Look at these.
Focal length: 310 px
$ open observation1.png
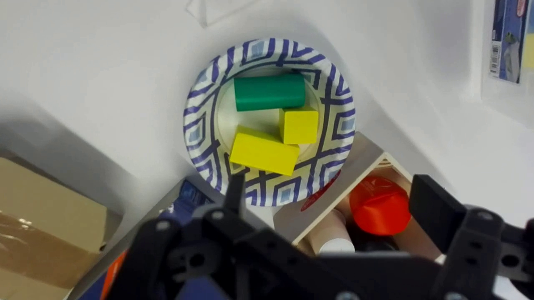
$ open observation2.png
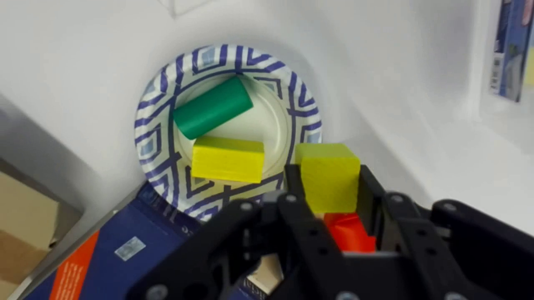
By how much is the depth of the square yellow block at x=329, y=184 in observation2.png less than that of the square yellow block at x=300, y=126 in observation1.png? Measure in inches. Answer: 4.7 inches.
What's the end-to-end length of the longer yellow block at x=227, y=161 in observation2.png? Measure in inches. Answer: 2.4 inches.
